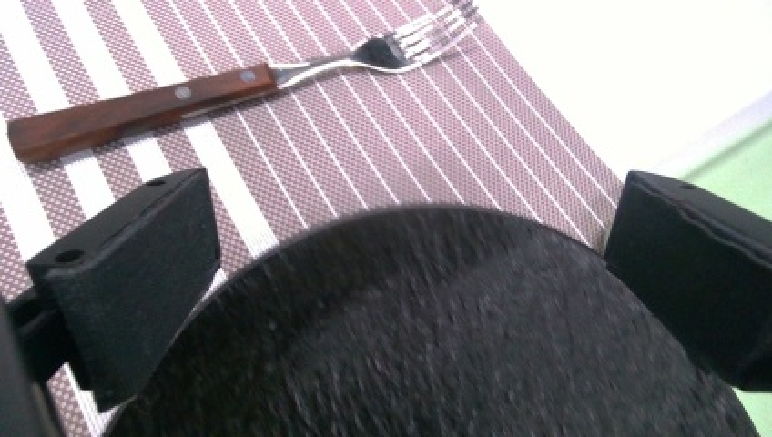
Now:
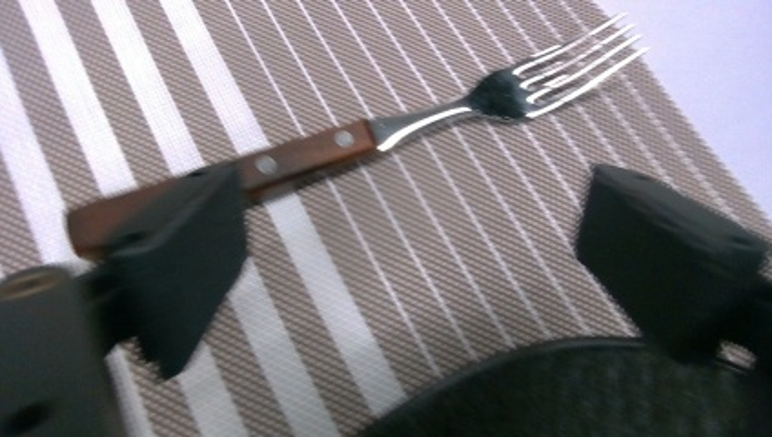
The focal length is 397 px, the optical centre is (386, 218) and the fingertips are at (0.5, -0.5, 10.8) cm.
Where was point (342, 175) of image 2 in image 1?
[249, 109]
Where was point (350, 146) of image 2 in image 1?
[253, 81]
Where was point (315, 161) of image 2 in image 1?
[224, 91]
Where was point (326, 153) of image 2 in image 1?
[233, 86]
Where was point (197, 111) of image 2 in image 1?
[124, 49]
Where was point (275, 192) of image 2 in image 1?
[193, 120]
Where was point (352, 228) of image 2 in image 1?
[256, 146]
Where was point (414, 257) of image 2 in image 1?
[305, 168]
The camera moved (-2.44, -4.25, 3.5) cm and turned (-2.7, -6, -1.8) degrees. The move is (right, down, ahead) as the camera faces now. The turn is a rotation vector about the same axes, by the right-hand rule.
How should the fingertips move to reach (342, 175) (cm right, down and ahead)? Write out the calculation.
Match in image 1: (249, 109)
Lens distortion: small
With the camera's turn undone = (249, 109) rotated by (2.7, 6, 1.8) degrees = (296, 89)
Shift in y = 89 - 175 = -86 px
Pixels from centre = 89 - 218 = -129 px
Depth = (focal length · move down - pixels from centre · move ahead) / shift = (397 · (-4.25) - (-129) · 3.5) / (-86) = (-1687.25 - (-451.5)) / (-86) = -1235.75 / (-86) = 14.4 cm
Right of the camera = (x - centre x) · depth / focal length = (342 - 386) · 14.4 / 397 = -1.6 cm
Down from the camera = (y - centre y) · depth / focal length = (175 - 218) · 14.4 / 397 = -1.6 cm
Offset = (right, down, depth) - fingertips = (-1.6, -1.6, 14.4) - (0.5, -0.5, 10.8) = (-2.1, -1.1, 3.6) cm
Between the fingers? no
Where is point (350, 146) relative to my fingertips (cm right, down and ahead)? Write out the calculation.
Match in image 1: (253, 81)
Lens distortion: small
With the camera's turn undone = (253, 81) rotated by (2.7, 6, 1.8) degrees = (300, 61)
Shift in y = 61 - 146 = -85 px
Pixels from centre = 61 - 218 = -157 px
Depth = (focal length · move down - pixels from centre · move ahead) / shift = (397 · (-4.25) - (-157) · 3.5) / (-85) = (-1687.25 - (-549.5)) / (-85) = -1137.75 / (-85) = 13.4 cm
Right of the camera = (x - centre x) · depth / focal length = (350 - 386) · 13.4 / 397 = -1.2 cm
Down from the camera = (y - centre y) · depth / focal length = (146 - 218) · 13.4 / 397 = -2.4 cm
Offset = (right, down, depth) - fingertips = (-1.2, -2.4, 13.4) - (0.5, -0.5, 10.8) = (-1.7, -1.9, 2.6) cm
Between the fingers? no
